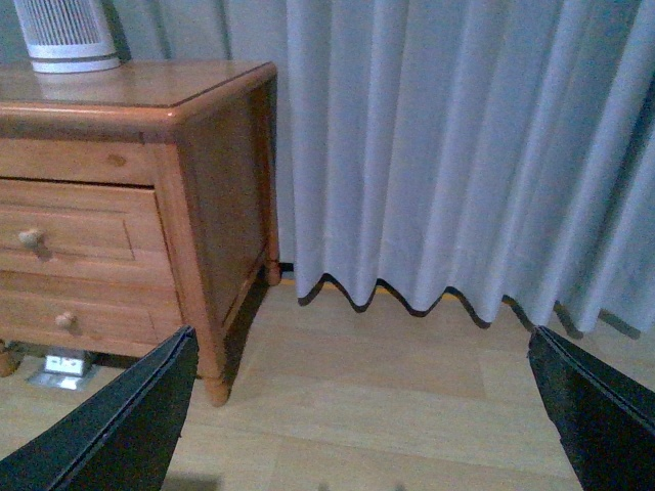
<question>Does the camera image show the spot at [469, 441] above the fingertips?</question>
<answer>no</answer>
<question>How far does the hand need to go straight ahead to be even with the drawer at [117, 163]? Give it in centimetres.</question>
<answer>34.6</answer>
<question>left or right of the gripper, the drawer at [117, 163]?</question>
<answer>left</answer>
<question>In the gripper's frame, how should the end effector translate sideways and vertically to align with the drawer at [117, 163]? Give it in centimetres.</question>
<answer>left by 23.5, then down by 6.7</answer>
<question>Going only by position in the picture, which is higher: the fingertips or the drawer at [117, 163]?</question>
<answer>the drawer at [117, 163]</answer>
